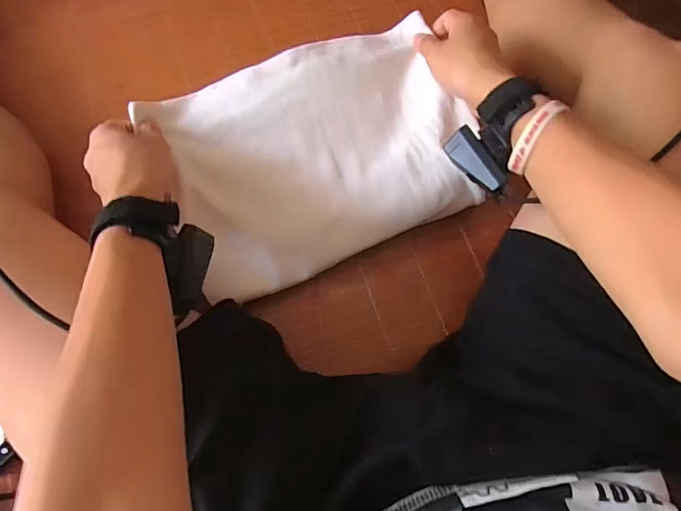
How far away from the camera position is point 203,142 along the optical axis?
0.474m

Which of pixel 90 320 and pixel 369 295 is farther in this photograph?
pixel 369 295

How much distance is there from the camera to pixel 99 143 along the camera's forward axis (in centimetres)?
40.7

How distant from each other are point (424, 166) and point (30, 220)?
1.213 feet

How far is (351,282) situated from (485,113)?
21.4 centimetres

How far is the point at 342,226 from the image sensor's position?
0.485 meters

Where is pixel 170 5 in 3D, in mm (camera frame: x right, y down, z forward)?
(-243, -360, 677)

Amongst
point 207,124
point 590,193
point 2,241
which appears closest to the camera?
point 590,193

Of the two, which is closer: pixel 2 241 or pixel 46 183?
pixel 2 241

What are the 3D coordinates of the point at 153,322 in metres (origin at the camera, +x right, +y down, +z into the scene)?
(-0.118, 0.042, 0.300)

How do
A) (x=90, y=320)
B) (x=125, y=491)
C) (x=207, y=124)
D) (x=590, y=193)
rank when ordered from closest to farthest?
1. (x=125, y=491)
2. (x=90, y=320)
3. (x=590, y=193)
4. (x=207, y=124)

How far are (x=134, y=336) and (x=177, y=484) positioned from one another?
86 mm

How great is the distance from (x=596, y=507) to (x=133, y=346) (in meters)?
0.292

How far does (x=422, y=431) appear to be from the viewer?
30.8 cm

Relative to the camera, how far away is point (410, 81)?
503 millimetres

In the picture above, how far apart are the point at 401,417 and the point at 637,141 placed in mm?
314

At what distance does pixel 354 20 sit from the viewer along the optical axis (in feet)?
2.127

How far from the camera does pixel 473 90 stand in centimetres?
42.4

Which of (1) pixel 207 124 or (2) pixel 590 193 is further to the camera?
(1) pixel 207 124

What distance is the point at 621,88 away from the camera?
1.452 ft

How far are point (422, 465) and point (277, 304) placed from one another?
234mm

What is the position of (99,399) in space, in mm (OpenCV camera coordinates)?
(-124, 74, 245)

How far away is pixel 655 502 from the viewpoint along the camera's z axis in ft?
0.960
